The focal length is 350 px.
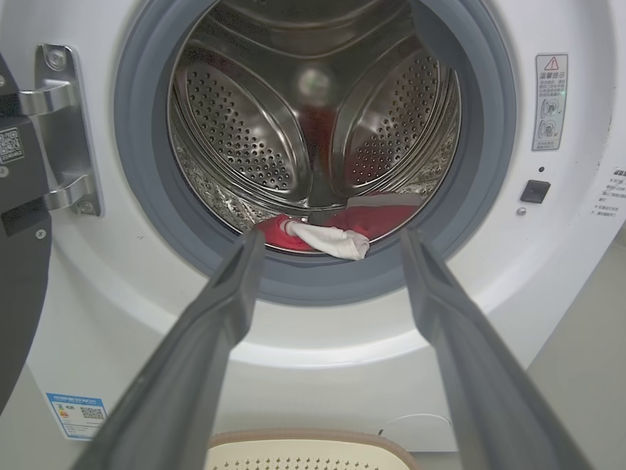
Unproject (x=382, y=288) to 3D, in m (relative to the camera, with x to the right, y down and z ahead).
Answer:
(0.076, 0.058, 0.381)

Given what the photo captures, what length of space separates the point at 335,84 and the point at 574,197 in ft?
1.46

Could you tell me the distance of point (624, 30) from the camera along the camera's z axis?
22.4 centimetres

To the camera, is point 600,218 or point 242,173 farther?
point 242,173

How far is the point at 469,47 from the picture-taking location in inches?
9.75

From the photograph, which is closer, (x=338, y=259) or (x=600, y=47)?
(x=600, y=47)

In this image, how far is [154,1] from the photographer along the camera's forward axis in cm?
23.9

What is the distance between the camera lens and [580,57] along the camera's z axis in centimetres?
24.9

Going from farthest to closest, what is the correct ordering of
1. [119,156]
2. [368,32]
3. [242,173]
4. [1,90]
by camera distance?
[242,173]
[368,32]
[119,156]
[1,90]

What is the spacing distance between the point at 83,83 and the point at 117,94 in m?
0.03

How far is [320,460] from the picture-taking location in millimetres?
458

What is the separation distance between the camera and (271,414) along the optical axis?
18.73 inches

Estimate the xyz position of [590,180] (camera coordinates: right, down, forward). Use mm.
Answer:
(251, -48, 292)

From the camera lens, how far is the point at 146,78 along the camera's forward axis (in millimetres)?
268

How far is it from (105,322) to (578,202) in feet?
1.59

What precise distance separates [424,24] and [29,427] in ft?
2.39

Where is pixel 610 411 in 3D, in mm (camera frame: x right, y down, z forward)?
(602, 361, 662)

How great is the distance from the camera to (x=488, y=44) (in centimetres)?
24.8

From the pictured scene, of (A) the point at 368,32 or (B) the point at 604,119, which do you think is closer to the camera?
(B) the point at 604,119

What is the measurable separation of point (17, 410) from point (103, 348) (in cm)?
28.2

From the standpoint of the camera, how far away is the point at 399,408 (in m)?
0.48

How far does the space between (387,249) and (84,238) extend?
31.1 cm

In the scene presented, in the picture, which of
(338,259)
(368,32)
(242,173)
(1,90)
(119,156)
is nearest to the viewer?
(1,90)
